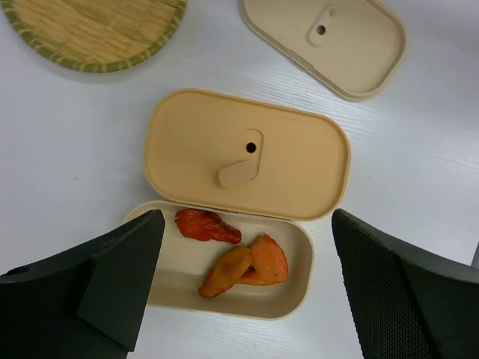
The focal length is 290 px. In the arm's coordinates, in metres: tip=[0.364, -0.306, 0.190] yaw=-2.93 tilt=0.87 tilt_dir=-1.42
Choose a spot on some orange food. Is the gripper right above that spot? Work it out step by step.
Orange food: pixel (203, 226)
Going straight down, the gripper lands at: (238, 200)
Offset right in the image: about -0.033 m
Offset up in the image: about -0.025 m
Image right, in the arm's axes = (cos(yaw), sin(yaw)) = (cos(-2.93), sin(-2.93)) = (-0.978, -0.210)
Image up, in the arm's axes = (-sin(yaw), cos(yaw)) = (0.210, -0.978)
Move = offset right * image right + offset up * image up = -0.033 * (-0.978, -0.210) + (-0.025) * (0.210, -0.978) = (0.027, 0.031) m
New position = tip + move = (0.364, -0.306) + (0.027, 0.031) = (0.391, -0.275) m
Length of the move = sqrt(0.027^2 + 0.031^2) = 0.041 m
Lined up (within 0.02 m)? 0.041 >= 0.02, so no
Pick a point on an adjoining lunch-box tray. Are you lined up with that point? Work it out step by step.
Adjoining lunch-box tray: pixel (185, 259)
Going straight down, the gripper lands at: (238, 200)
Offset right in the image: about -0.056 m
Offset up in the image: about -0.066 m
Image right, in the arm's axes = (cos(yaw), sin(yaw)) = (cos(-2.93), sin(-2.93)) = (-0.978, -0.210)
Image up, in the arm's axes = (-sin(yaw), cos(yaw)) = (0.210, -0.978)
Move = offset right * image right + offset up * image up = -0.056 * (-0.978, -0.210) + (-0.066) * (0.210, -0.978) = (0.041, 0.076) m
New position = tip + move = (0.364, -0.306) + (0.041, 0.076) = (0.405, -0.230) m
Length of the move = sqrt(0.041^2 + 0.076^2) = 0.086 m
Lined up (within 0.02 m)? 0.086 >= 0.02, so no
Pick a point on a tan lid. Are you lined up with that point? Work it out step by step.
Tan lid: pixel (221, 151)
Going straight down, the gripper lands at: (238, 200)
Offset right in the image: about -0.015 m
Offset up in the image: about 0.046 m
Image right, in the arm's axes = (cos(yaw), sin(yaw)) = (cos(-2.93), sin(-2.93)) = (-0.978, -0.210)
Image up, in the arm's axes = (-sin(yaw), cos(yaw)) = (0.210, -0.978)
Move = offset right * image right + offset up * image up = -0.015 * (-0.978, -0.210) + 0.046 * (0.210, -0.978) = (0.024, -0.042) m
New position = tip + move = (0.364, -0.306) + (0.024, -0.042) = (0.388, -0.348) m
Length of the move = sqrt(0.024^2 + (-0.042)^2) = 0.048 m
Lined up (within 0.02 m)? 0.048 >= 0.02, so no
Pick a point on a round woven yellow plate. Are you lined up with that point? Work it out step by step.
Round woven yellow plate: pixel (97, 37)
Going straight down, the gripper lands at: (238, 200)
Offset right in the image: about -0.139 m
Offset up in the image: about 0.164 m
Image right, in the arm's axes = (cos(yaw), sin(yaw)) = (cos(-2.93), sin(-2.93)) = (-0.978, -0.210)
Image up, in the arm's axes = (-sin(yaw), cos(yaw)) = (0.210, -0.978)
Move = offset right * image right + offset up * image up = -0.139 * (-0.978, -0.210) + 0.164 * (0.210, -0.978) = (0.170, -0.131) m
New position = tip + move = (0.364, -0.306) + (0.170, -0.131) = (0.534, -0.437) m
Length of the move = sqrt(0.170^2 + (-0.131)^2) = 0.215 m
Lined up (within 0.02 m)? 0.215 >= 0.02, so no
